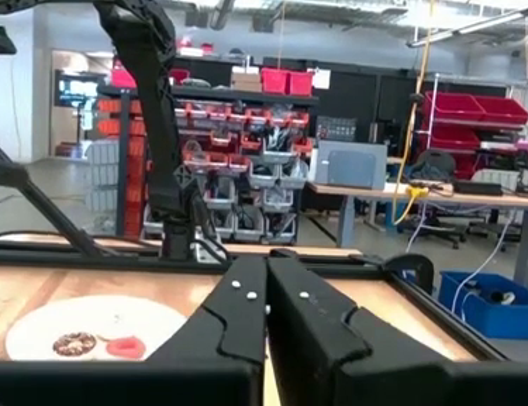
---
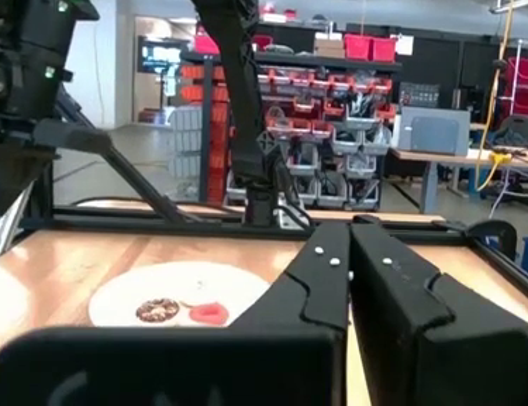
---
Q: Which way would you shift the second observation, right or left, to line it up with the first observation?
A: left
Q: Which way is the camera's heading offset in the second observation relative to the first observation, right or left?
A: left
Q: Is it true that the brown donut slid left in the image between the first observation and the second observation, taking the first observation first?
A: no
